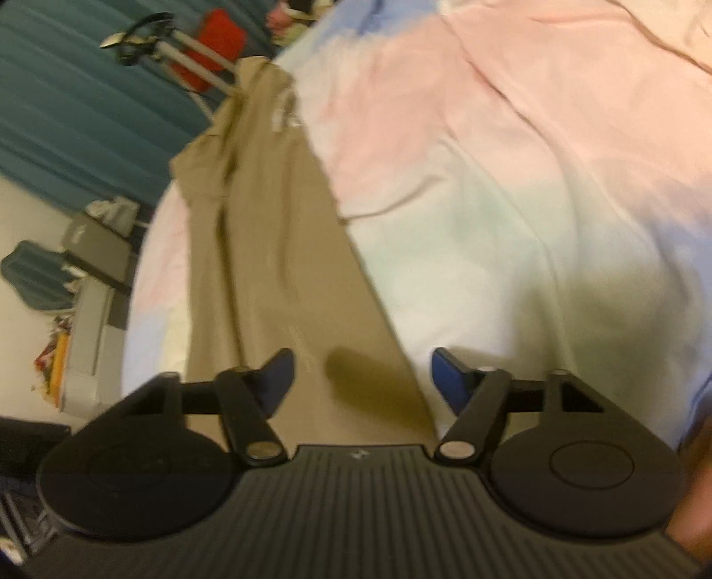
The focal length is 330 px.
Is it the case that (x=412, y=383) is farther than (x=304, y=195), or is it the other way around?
(x=304, y=195)

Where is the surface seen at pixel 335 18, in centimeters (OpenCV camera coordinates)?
(-3.9, -39.7, 39.0)

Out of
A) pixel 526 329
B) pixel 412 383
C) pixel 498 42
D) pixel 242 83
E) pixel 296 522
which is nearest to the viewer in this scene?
pixel 296 522

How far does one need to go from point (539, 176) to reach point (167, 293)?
0.454 meters

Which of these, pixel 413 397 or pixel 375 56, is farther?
pixel 375 56

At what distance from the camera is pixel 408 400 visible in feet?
0.529

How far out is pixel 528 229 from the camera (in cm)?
15.0

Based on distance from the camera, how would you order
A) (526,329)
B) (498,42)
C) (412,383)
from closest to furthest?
(526,329) → (412,383) → (498,42)

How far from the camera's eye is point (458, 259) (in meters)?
0.173

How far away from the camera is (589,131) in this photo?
5.36 inches

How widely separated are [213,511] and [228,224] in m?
0.325

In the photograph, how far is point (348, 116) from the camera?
290 mm

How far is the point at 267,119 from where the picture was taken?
1.158 feet

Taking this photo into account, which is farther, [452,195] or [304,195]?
[304,195]

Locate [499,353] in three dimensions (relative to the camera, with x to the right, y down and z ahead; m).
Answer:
(0.065, 0.035, 0.143)

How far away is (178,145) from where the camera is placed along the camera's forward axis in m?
1.443

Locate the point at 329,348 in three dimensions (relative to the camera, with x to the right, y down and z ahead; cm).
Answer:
(-1.9, 4.2, 19.2)

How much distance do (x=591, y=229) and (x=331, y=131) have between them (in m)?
0.248

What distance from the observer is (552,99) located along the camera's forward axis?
156 mm

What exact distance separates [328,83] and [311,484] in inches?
15.45

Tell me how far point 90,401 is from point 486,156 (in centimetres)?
137.7

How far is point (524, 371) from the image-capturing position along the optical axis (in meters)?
0.133

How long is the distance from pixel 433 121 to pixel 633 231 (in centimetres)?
15.8
